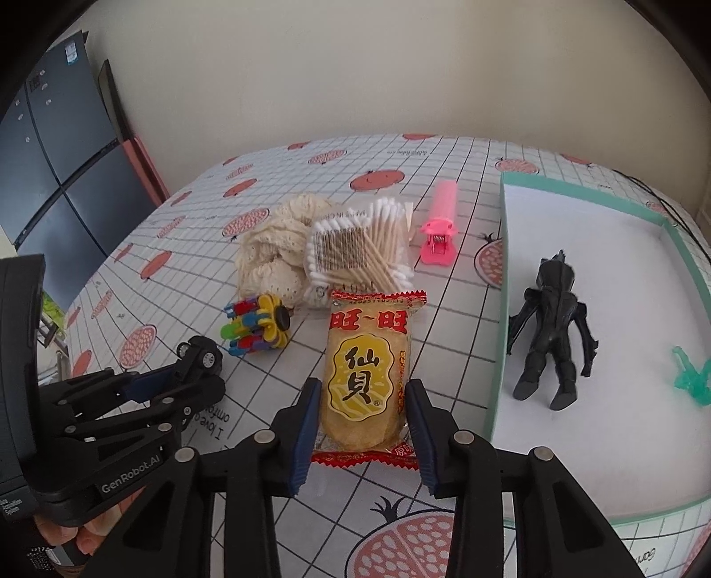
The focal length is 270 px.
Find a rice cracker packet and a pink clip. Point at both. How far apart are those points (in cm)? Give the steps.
Rice cracker packet: pixel (366, 374), depth ≈ 11.2 cm
Pink clip: pixel (438, 251), depth ≈ 19.7 cm
Difference in the image plane ≈ 9.1 cm
Depth difference = 19.7 - 11.2 = 8.5 cm
Distance = √(difference in the image plane² + depth difference²) = √(9.1² + 8.5²) = 12.5 cm
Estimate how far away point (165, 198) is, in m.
1.184
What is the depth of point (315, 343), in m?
0.177
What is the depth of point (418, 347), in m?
0.159
